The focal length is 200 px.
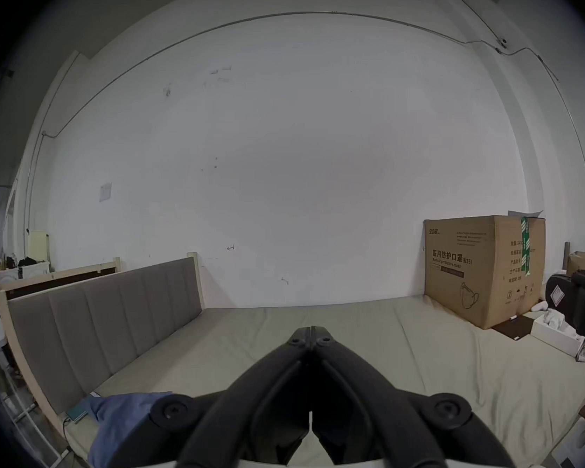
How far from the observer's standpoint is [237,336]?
0.809m

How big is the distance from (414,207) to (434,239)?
24.5 cm

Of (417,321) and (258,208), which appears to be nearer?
(417,321)

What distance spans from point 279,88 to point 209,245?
119.7 cm

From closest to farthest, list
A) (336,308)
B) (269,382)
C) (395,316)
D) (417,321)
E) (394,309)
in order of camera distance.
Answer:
(269,382)
(417,321)
(395,316)
(394,309)
(336,308)

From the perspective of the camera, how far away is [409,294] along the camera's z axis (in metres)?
1.129

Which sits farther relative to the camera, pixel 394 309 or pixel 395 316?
pixel 394 309

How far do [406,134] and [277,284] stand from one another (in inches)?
52.45

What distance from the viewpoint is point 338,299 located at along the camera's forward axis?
45.96 inches

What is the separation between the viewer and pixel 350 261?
3.817ft

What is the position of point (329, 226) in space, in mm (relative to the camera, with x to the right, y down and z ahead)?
(221, -45, 1175)

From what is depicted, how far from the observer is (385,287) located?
1140 millimetres

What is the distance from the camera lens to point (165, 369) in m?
0.518

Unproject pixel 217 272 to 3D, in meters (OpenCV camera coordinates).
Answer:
(-0.490, 0.243, 1.232)

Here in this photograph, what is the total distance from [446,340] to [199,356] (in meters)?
0.976

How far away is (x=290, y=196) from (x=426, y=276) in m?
1.024

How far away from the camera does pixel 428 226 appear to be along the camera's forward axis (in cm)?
107.1

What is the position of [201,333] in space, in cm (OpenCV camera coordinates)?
(-46.0, 48.0, 84.6)

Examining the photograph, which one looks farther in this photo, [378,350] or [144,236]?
[144,236]

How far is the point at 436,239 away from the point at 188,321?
5.082ft

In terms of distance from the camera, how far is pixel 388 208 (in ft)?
3.733

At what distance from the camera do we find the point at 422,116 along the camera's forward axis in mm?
1091

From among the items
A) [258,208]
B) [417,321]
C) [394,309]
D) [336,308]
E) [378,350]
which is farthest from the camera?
[258,208]
